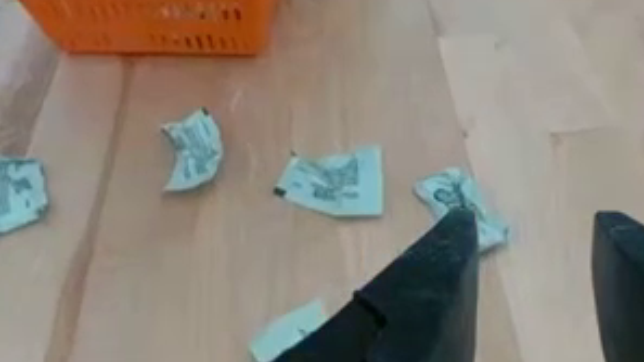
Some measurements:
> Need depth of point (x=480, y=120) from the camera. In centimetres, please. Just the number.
39
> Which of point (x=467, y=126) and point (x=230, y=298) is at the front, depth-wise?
point (x=230, y=298)
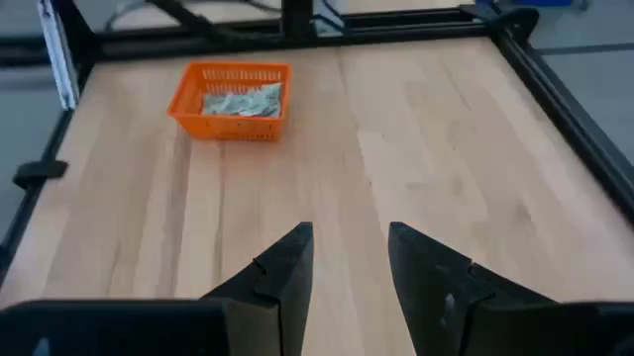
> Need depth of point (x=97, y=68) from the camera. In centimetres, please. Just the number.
54
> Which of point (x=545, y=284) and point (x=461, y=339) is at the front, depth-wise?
point (x=461, y=339)
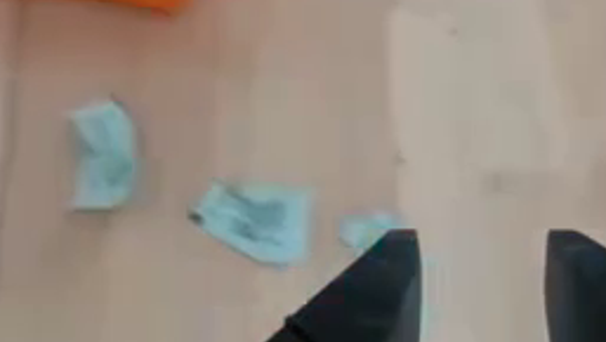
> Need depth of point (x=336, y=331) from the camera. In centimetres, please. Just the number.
7
